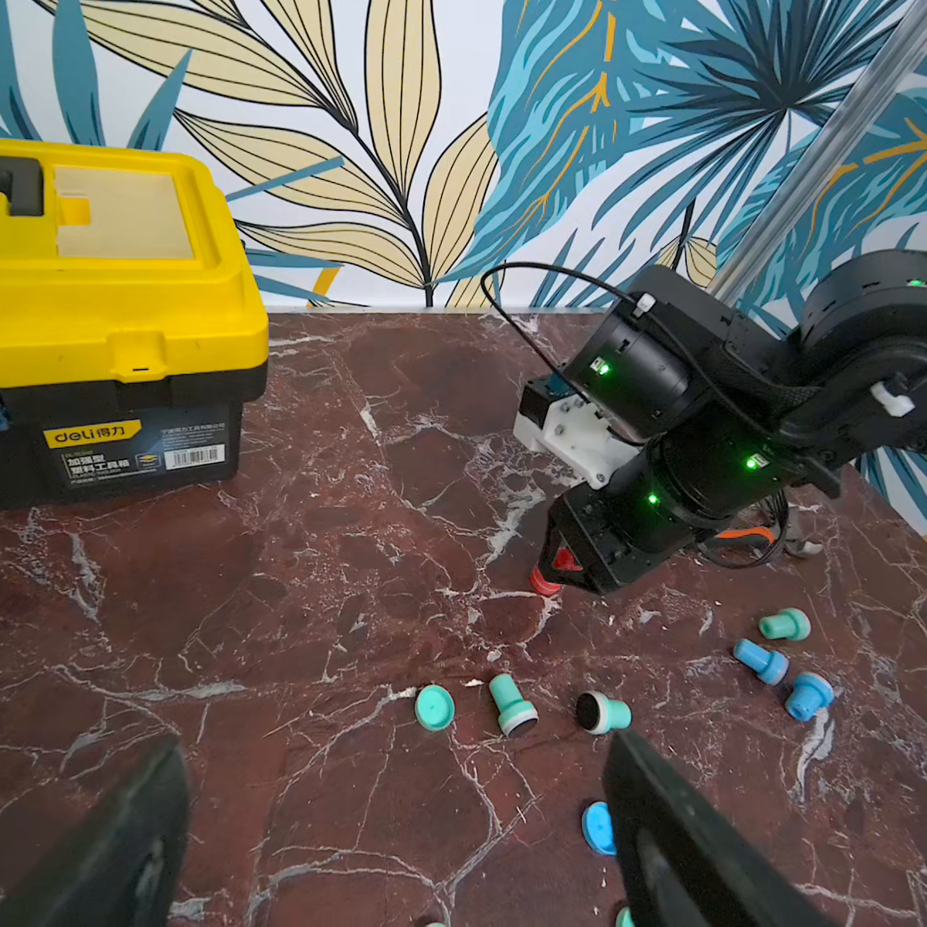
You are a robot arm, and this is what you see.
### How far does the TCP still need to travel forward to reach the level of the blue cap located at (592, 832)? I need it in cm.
Estimated 13.5 centimeters.

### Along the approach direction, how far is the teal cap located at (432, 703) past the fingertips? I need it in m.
0.188 meters more.

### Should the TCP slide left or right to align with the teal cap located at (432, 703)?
The teal cap located at (432, 703)? right.

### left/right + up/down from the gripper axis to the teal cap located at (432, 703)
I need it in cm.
To line the gripper up with the teal cap located at (432, 703) in its own frame, it should move 2.4 centimeters right and 21.4 centimeters down.

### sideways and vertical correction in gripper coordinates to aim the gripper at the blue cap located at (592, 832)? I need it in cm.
It's 12.5 centimeters right and 26.3 centimeters down in the gripper's frame.

